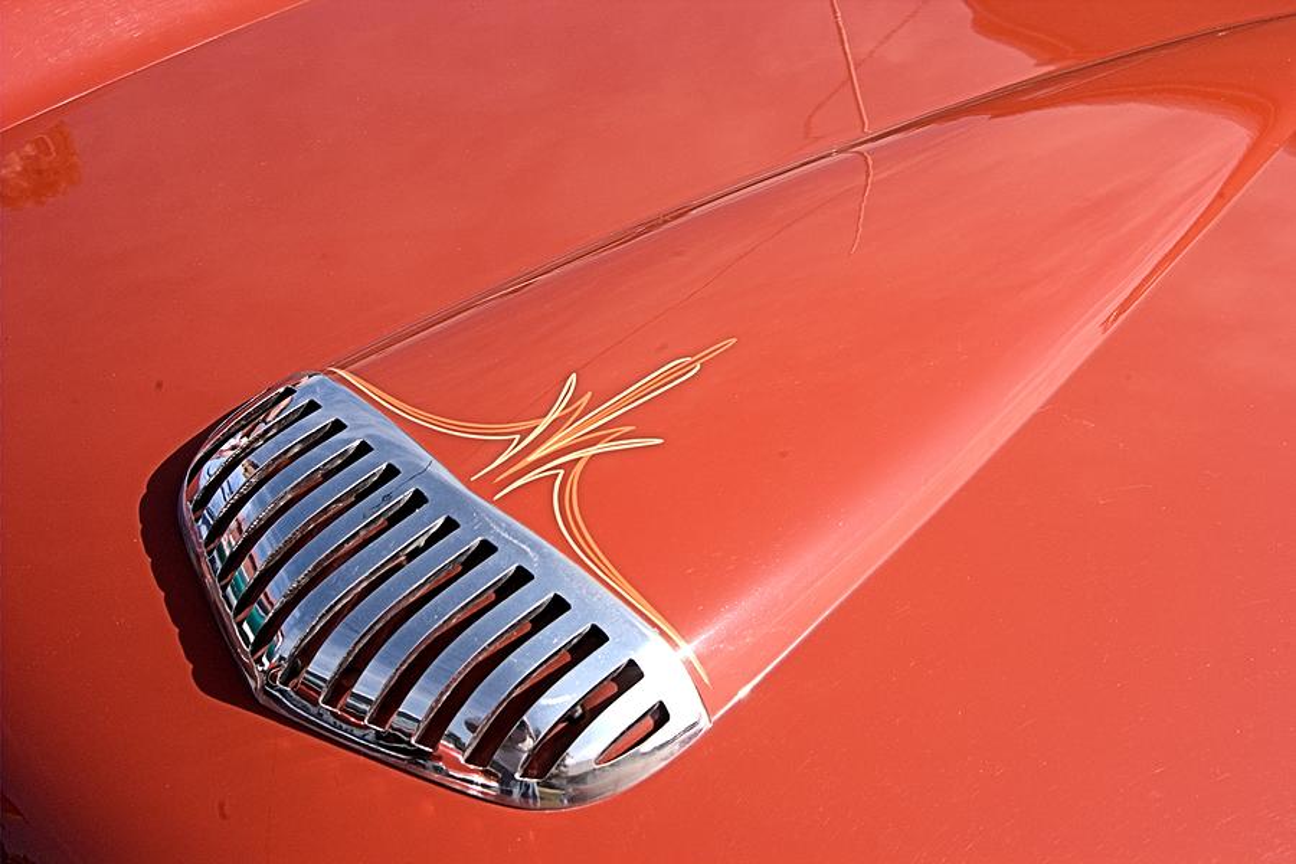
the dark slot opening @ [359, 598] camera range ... 107 cm
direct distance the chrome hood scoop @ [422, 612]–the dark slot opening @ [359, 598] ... 4 cm
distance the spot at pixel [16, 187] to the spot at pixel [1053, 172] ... 74 cm
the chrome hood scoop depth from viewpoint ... 105 cm
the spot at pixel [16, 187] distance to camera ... 144 cm
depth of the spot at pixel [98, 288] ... 133 cm
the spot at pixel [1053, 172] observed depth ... 137 cm
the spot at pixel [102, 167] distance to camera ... 146 cm
